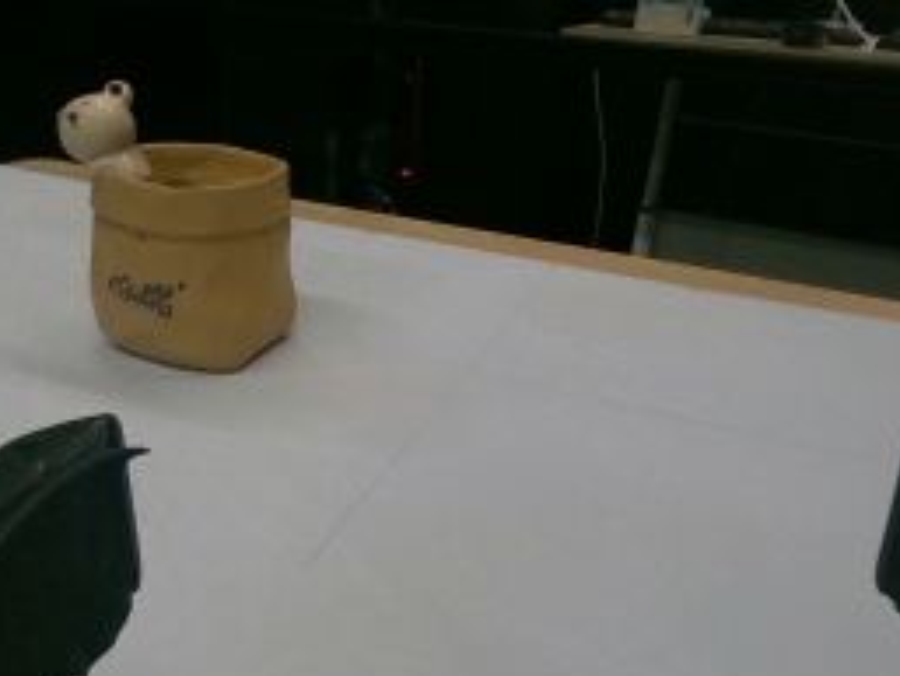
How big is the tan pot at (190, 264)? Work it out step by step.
Actual size ≈ 7.8 cm
Opposite edges: (92, 257), (288, 257)
Size in pixels = 288 − 92 = 196 px
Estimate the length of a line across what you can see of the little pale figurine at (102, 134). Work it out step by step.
Actual size ≈ 2.5 cm
Opposite edges: (65, 143), (133, 128)
Size in pixels = √((133 − 65)² + (143 − 128)²) = 70 px
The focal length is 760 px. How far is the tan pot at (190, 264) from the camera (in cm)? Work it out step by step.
Depth = focal length × actual size / size in pixels = 760 × 7.8 / 196 = 30.2 cm
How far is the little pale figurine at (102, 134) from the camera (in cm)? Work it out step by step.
Depth = focal length × actual size / size in pixels = 760 × 2.5 / 70 = 27.1 cm
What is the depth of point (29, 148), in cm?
143.2
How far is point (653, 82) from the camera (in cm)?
155.6
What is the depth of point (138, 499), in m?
0.242
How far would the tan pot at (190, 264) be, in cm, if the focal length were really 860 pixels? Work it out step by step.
Depth = focal length × actual size / size in pixels = 860 × 7.8 / 196 = 34.2 cm
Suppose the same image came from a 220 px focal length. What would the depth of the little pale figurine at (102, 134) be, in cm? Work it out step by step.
Depth = focal length × actual size / size in pixels = 220 × 2.5 / 70 = 7.9 cm
